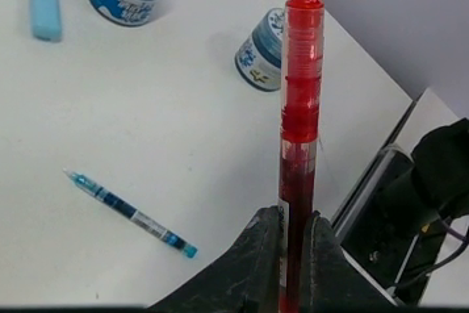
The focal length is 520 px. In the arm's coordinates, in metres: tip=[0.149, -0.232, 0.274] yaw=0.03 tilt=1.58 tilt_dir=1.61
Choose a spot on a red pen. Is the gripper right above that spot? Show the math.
Red pen: pixel (304, 11)
Going straight down, the gripper lands at: (292, 225)
Gap right in the picture ~ -0.032 m, after correcting for the viewing angle (in raw pixels, the point is right of the landing spot)
Gap up in the picture ~ 0.017 m
Picture right, in the arm's axes = (cos(yaw), sin(yaw)) = (cos(0.03), sin(0.03)) = (1.000, 0.030)
Picture up, in the arm's axes = (-sin(yaw), cos(yaw)) = (-0.030, 1.000)
Move = gap right * picture right + gap up * picture up = -0.032 * (1.000, 0.030) + 0.017 * (-0.030, 1.000) = (-0.033, 0.016) m
Target = tip + move = (0.149, -0.232) + (-0.033, 0.016) = (0.116, -0.216) m
Length of the move = sqrt((-0.033)**2 + 0.016**2) = 0.037 m
Lined up (within 0.02 m)? 0.037 >= 0.02, so no
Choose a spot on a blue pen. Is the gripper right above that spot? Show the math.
Blue pen: pixel (99, 192)
Going straight down, the gripper lands at: (292, 225)
Gap right in the picture ~ -0.021 m
Gap up in the picture ~ 0.162 m
Picture right, in the arm's axes = (cos(yaw), sin(yaw)) = (cos(0.03), sin(0.03)) = (1.000, 0.030)
Picture up, in the arm's axes = (-sin(yaw), cos(yaw)) = (-0.030, 1.000)
Move = gap right * picture right + gap up * picture up = -0.021 * (1.000, 0.030) + 0.162 * (-0.030, 1.000) = (-0.026, 0.161) m
Target = tip + move = (0.149, -0.232) + (-0.026, 0.161) = (0.123, -0.071) m
Length of the move = sqrt((-0.026)**2 + 0.161**2) = 0.163 m
Lined up (within 0.02 m)? 0.163 >= 0.02, so no
